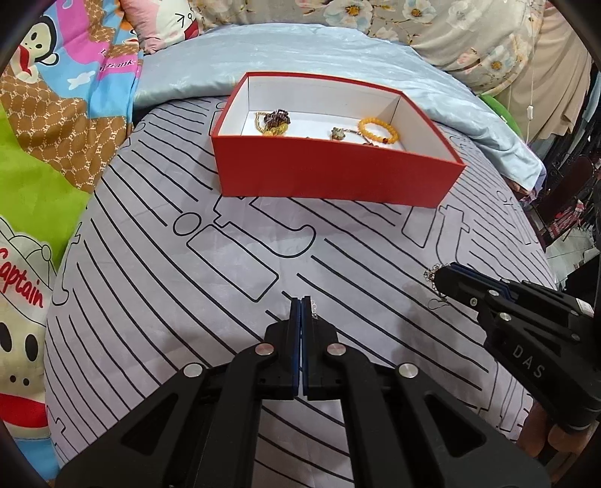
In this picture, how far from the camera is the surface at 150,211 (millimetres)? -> 182 millimetres
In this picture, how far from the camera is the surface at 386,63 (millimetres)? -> 500 millimetres
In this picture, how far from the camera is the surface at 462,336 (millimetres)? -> 154 millimetres
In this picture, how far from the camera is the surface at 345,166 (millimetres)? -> 176 millimetres
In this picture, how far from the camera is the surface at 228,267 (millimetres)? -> 166 millimetres
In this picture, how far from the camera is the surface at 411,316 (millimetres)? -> 162 millimetres
